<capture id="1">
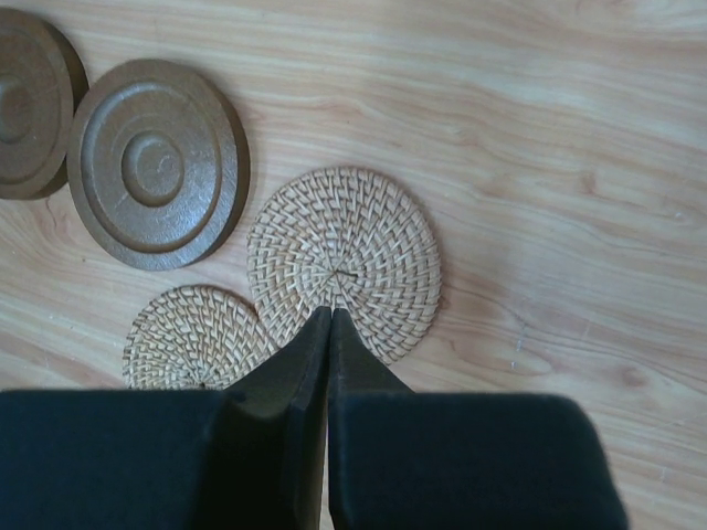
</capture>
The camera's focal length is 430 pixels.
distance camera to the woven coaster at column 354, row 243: 20.3cm
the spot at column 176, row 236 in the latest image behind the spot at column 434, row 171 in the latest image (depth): 3.3cm
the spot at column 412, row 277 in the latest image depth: 19.5cm
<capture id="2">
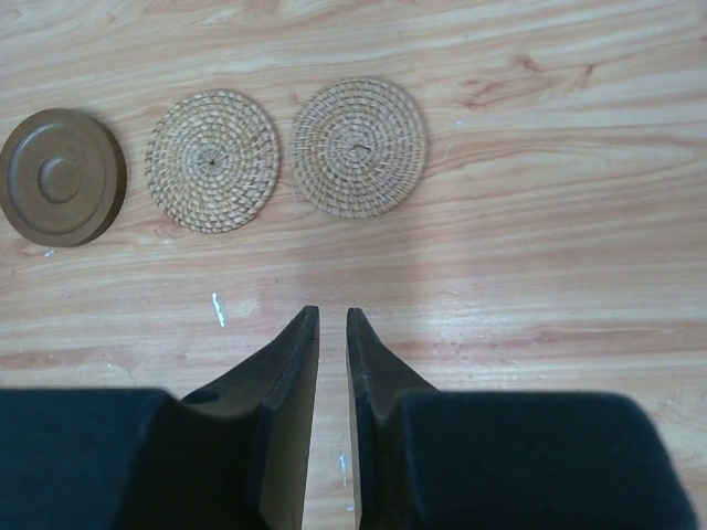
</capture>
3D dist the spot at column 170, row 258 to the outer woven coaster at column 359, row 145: 16.7cm
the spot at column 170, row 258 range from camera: 32.9cm
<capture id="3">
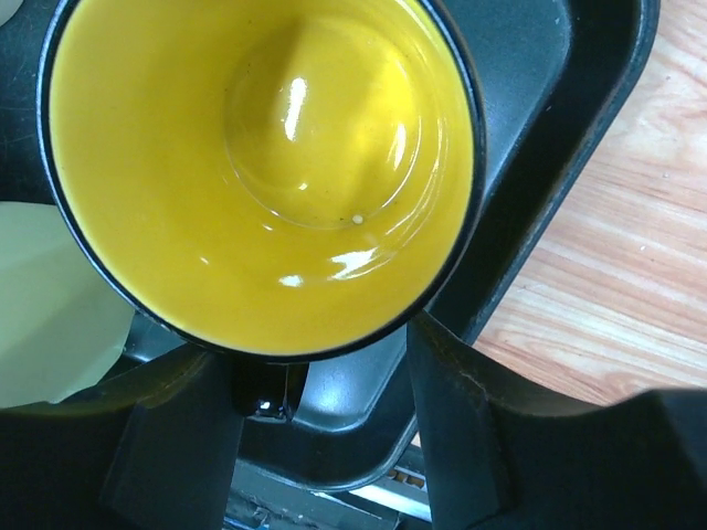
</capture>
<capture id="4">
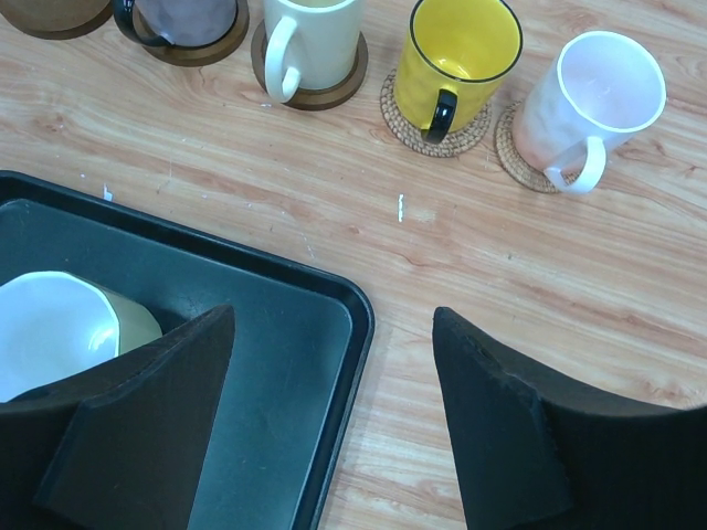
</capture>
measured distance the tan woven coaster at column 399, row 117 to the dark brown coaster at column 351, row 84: 5.3cm
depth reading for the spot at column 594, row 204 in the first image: 17.5cm
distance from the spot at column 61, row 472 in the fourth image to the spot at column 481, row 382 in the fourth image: 8.1cm
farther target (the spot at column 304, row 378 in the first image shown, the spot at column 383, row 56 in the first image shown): the spot at column 383, row 56 in the first image shown
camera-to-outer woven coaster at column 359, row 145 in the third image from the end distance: 29.8cm
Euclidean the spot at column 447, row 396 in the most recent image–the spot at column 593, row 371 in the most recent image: 30.6cm
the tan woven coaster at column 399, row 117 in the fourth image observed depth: 40.0cm
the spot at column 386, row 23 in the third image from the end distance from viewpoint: 30.1cm
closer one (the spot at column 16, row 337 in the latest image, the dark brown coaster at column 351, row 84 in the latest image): the spot at column 16, row 337 in the latest image
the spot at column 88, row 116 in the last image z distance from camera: 37.5cm
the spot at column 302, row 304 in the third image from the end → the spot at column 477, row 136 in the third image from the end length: 16.8cm
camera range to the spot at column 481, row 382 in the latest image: 9.8cm
